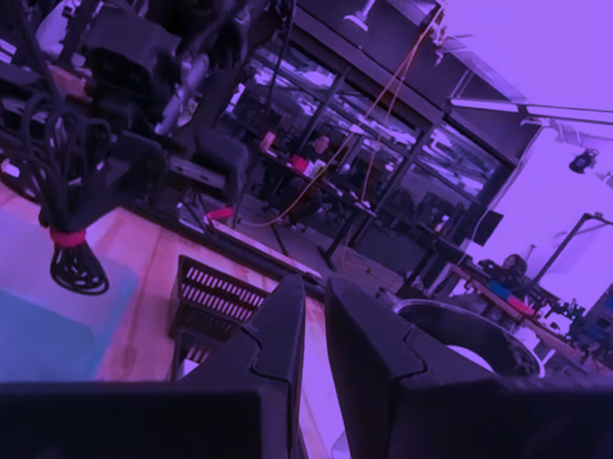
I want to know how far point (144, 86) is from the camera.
0.26 metres.

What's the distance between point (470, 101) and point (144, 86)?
4.47 metres.

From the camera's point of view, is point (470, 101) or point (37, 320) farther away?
Point (470, 101).

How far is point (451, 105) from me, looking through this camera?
4.24 metres.

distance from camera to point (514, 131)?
4.39 metres.

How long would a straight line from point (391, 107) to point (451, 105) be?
0.62 metres.

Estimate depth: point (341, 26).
3.90 metres.

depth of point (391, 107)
4.15 metres.

